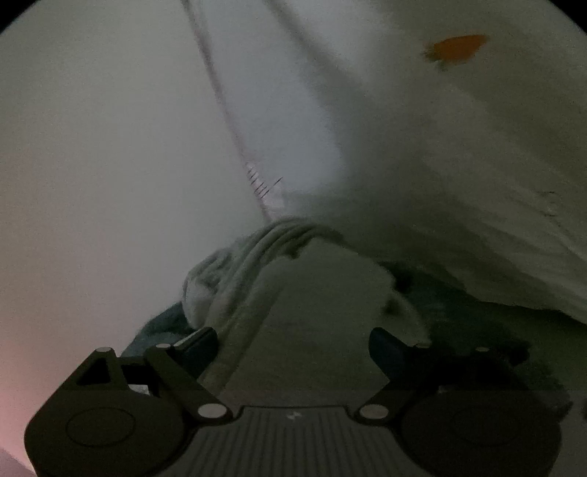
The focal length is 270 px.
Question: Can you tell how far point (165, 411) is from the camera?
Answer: About 5.5 cm from the camera.

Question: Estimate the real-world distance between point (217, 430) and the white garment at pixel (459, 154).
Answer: I get 28.8 cm.

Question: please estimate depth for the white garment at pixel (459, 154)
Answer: The depth is 22.2 cm.

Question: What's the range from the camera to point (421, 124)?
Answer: Looks like 22.4 cm.

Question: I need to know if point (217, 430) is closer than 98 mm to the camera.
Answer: Yes

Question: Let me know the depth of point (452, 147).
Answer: I'd estimate 22.1 cm.

